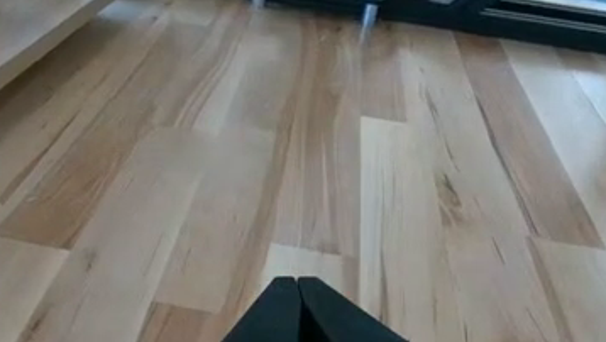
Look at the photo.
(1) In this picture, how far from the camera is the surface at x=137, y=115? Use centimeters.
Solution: 34.3 centimetres
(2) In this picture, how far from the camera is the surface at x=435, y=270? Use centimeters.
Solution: 27.2 centimetres
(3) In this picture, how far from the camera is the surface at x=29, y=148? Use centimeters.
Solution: 29.8 centimetres
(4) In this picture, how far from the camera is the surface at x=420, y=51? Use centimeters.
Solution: 50.4 centimetres
